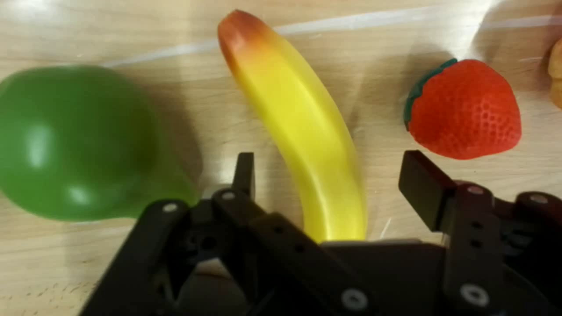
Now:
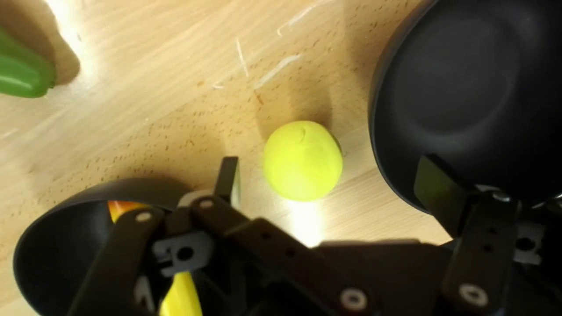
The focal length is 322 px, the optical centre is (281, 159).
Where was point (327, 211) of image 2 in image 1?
out of view
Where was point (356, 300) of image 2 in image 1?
on the gripper
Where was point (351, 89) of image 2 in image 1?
hidden
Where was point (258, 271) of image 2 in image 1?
on the gripper
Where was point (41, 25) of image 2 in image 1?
[194, 124]
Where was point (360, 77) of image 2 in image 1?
hidden
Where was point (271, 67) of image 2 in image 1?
hidden
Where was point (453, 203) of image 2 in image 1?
on the gripper
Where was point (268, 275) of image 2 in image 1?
on the gripper
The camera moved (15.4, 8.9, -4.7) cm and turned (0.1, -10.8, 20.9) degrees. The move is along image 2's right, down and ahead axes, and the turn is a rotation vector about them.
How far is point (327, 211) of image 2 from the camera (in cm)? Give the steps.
Match in image 1: out of view, so can't triangulate
Depth ≈ 29.9 cm
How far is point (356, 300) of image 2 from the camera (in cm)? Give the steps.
Match in image 1: it moves with the camera, so can't triangulate
Depth ≈ 6.8 cm
